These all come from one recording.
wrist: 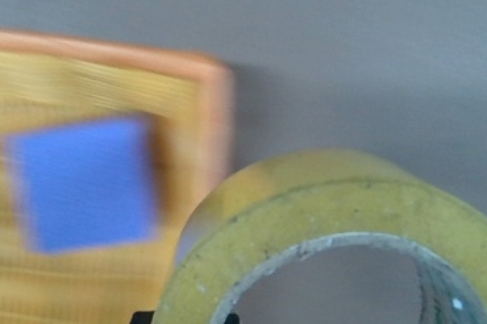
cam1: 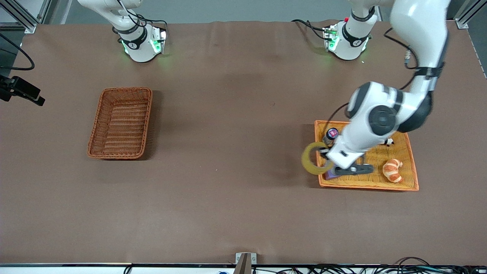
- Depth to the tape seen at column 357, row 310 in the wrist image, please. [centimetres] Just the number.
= 33.2
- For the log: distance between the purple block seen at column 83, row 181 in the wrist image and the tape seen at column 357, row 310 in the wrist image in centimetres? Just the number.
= 19.8
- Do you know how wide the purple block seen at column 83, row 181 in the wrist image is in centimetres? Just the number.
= 6.6
